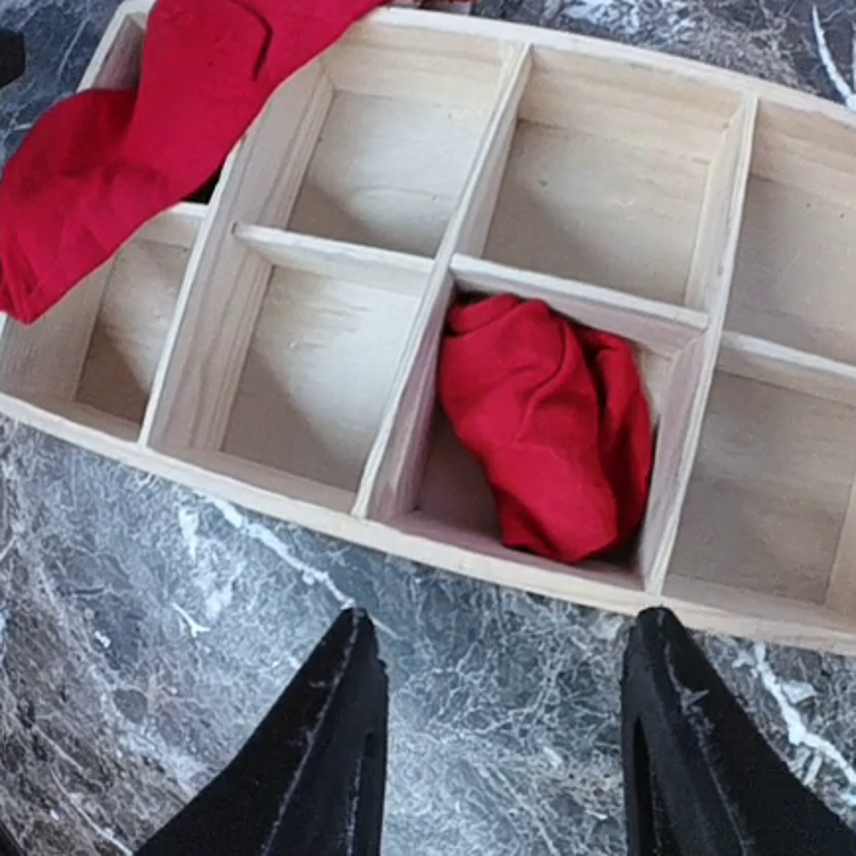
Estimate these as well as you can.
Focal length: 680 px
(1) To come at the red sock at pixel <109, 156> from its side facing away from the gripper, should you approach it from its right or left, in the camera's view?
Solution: left
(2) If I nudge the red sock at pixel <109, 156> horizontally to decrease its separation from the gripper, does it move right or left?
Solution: right
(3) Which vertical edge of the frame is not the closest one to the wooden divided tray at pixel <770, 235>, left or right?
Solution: left
